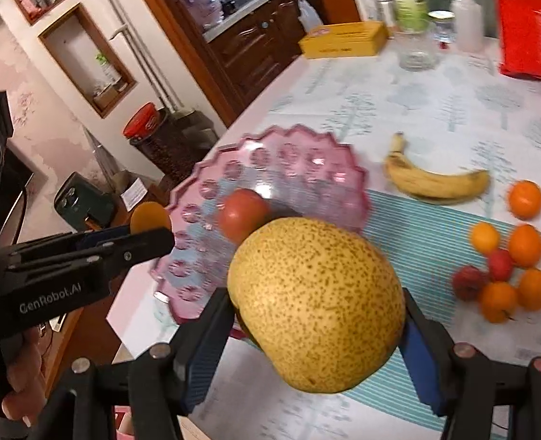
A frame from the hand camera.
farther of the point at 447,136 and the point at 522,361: the point at 447,136
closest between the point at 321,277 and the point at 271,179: the point at 321,277
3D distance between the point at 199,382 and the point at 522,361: 280 mm
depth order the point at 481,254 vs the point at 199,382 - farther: the point at 481,254
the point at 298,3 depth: 1511 mm
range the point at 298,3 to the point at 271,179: 1752 mm
